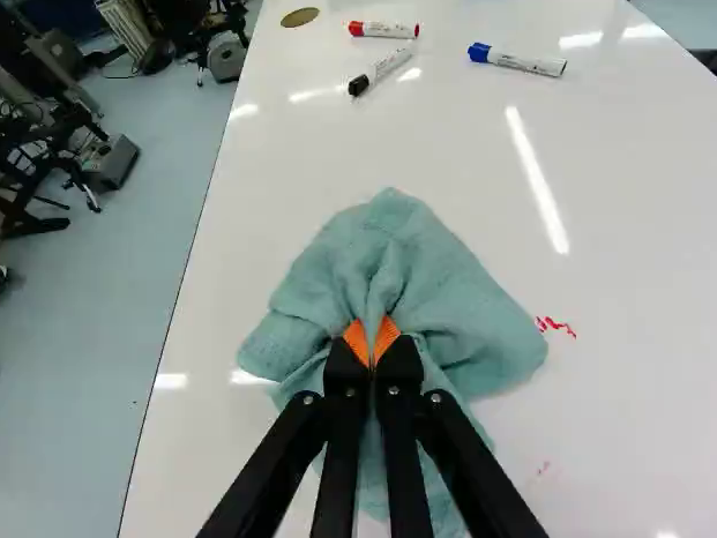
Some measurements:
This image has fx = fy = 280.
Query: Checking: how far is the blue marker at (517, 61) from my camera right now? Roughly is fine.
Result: 33 cm
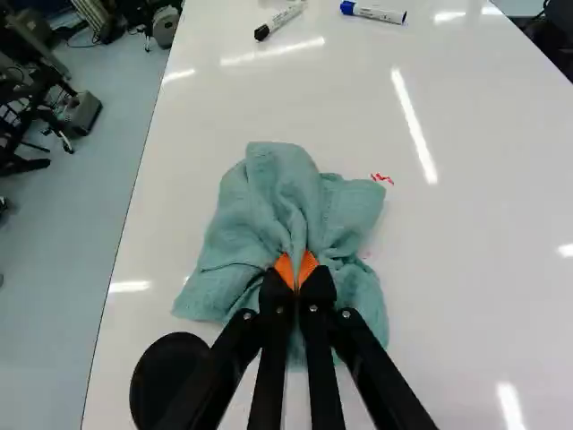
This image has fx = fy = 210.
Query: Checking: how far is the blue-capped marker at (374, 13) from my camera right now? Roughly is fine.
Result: 35 cm
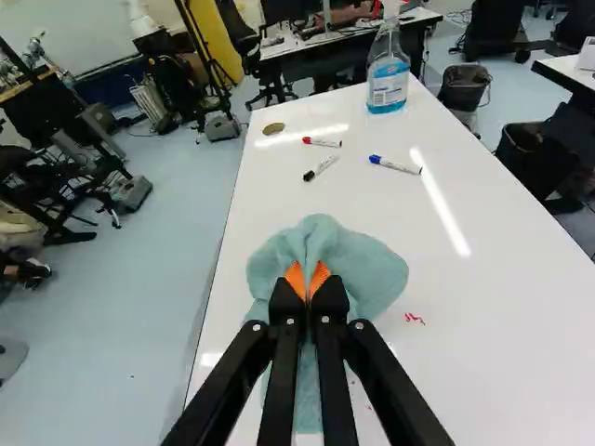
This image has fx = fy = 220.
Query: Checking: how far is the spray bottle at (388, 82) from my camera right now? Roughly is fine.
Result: 59 cm
